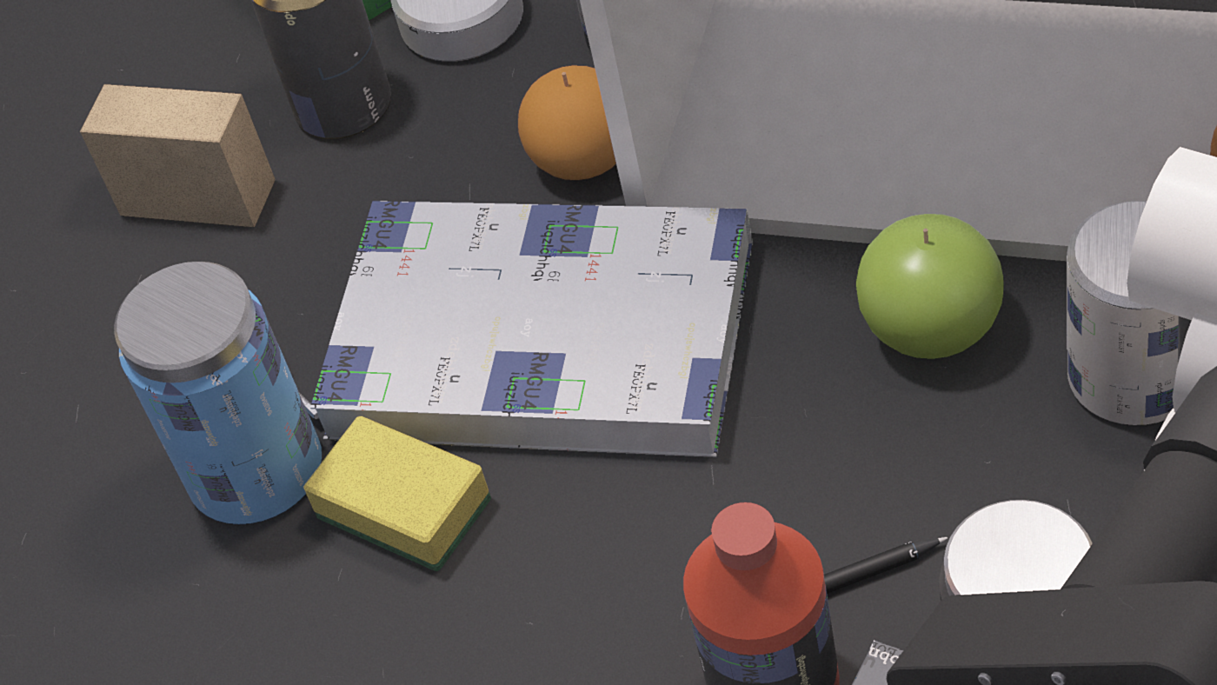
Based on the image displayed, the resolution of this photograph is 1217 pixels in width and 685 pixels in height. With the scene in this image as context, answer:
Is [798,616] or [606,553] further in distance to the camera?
[606,553]

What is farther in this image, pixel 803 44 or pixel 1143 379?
pixel 803 44

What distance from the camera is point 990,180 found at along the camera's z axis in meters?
1.376

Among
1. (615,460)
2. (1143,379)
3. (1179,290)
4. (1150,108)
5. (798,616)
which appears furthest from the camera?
(1150,108)

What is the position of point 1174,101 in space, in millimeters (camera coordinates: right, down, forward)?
(343, -146, 1392)

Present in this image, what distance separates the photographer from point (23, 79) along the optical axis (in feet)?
5.216

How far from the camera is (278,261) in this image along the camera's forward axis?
1445 mm

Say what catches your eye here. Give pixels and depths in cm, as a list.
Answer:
- sponge (398, 493): 127.7 cm
- book (541, 326): 133.7 cm

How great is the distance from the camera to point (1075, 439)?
4.156ft

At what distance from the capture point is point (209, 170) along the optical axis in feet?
4.691

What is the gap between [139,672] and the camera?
1.267 m

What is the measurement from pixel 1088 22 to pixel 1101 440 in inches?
12.39

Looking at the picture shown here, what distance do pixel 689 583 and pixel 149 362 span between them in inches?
12.35

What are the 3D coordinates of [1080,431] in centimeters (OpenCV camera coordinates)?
(26.1, 4.9, 126.9)

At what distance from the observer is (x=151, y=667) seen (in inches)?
49.93

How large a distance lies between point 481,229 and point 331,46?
159 mm

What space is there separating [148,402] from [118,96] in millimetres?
286

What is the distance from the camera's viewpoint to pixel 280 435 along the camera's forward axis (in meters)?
1.276
